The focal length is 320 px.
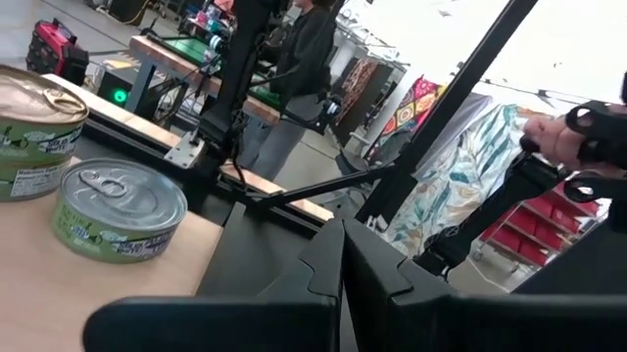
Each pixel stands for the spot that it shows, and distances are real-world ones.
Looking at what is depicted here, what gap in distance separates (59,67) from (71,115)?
2.624 metres

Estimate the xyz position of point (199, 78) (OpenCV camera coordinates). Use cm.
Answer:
(-56.7, -49.1, 154.5)

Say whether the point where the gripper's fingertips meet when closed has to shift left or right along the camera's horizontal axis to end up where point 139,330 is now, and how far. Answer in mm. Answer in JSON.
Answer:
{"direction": "left", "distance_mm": 29}

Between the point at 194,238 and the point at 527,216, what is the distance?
5486 millimetres

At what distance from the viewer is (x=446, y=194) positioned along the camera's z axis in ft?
9.872

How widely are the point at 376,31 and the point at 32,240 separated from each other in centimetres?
489.2

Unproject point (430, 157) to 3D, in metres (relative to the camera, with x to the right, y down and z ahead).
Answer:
(1.292, -0.237, 3.560)

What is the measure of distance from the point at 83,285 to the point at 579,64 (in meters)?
4.139

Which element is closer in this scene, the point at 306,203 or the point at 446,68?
the point at 306,203

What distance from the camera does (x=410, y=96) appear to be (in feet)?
14.265

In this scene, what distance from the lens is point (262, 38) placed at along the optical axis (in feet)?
1.704

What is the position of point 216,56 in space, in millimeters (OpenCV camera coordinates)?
(-531, -656, 1687)

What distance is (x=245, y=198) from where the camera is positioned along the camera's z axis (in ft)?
2.226

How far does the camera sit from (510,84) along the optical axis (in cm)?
342.5

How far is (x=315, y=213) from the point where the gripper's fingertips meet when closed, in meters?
0.701

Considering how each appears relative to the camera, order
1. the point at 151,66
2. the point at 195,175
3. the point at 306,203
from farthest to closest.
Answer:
the point at 151,66
the point at 306,203
the point at 195,175

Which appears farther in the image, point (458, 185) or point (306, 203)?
point (458, 185)

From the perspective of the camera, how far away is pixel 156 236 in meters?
0.226

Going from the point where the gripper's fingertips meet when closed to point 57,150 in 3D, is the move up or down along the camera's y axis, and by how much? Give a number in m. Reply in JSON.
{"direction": "up", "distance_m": 0.039}

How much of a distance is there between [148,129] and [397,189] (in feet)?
1.892

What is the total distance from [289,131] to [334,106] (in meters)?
0.592

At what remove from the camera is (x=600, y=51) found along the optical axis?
295.1 centimetres

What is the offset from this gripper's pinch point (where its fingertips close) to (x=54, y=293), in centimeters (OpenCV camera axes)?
(-15.9, 4.7, 7.0)

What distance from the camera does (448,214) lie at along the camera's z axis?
2.859 meters

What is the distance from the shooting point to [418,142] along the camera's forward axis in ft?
2.173

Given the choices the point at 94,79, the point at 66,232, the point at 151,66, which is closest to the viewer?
the point at 66,232

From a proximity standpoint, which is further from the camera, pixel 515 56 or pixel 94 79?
pixel 515 56
